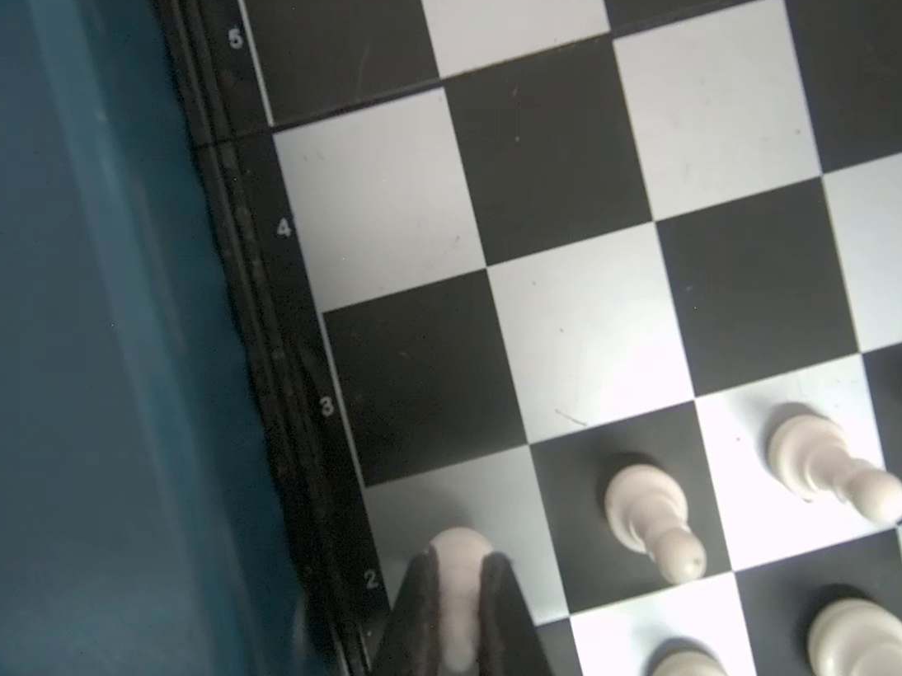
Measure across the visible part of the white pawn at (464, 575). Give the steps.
True size ≈ 2.4 cm
Edge pixels: (460, 527), (474, 663)
Apparent size = √((474 − 460)² + (663 − 527)²) = 137 px
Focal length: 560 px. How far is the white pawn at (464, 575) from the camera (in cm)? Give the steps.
Distance from the camera = focal length × true size / apparent size = 560 × 2.4 / 137 = 9.8 cm
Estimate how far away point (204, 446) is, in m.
0.071
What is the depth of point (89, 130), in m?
0.068
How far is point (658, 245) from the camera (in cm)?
11.5
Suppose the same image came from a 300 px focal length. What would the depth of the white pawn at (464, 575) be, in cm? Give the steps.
Distance from the camera = focal length × true size / apparent size = 300 × 2.4 / 137 = 5.3 cm
